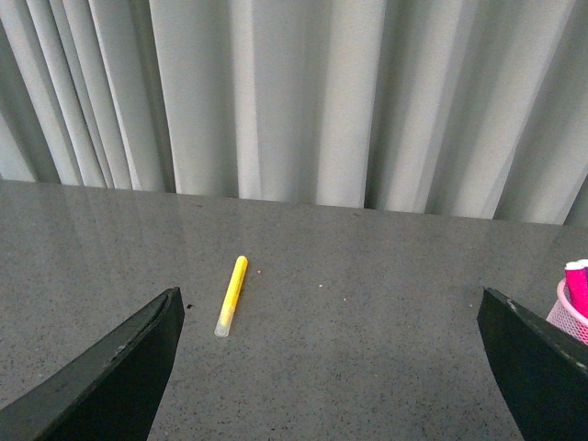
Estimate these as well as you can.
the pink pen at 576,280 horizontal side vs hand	Right.
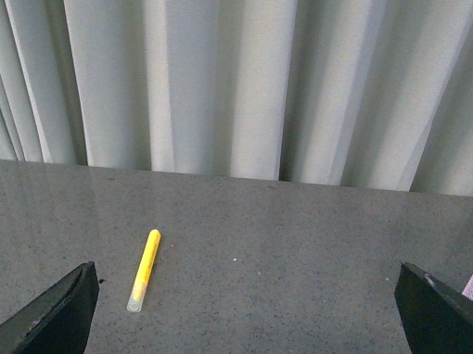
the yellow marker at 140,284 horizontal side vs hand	Left.
